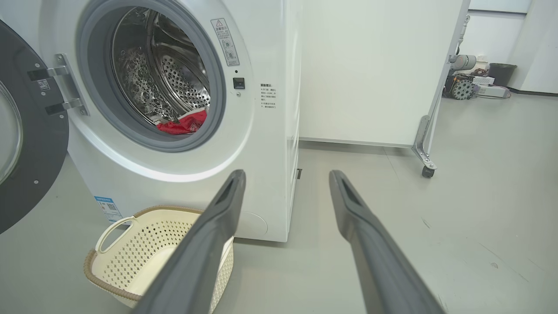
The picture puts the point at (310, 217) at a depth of 732 mm.
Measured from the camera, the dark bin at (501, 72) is 2491 mm away.
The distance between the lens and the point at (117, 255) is 496 mm.
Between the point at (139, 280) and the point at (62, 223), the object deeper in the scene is the point at (62, 223).
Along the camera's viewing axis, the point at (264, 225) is 584 mm out.
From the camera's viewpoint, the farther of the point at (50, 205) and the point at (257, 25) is the point at (50, 205).
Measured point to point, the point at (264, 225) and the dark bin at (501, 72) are 3698 mm apart.
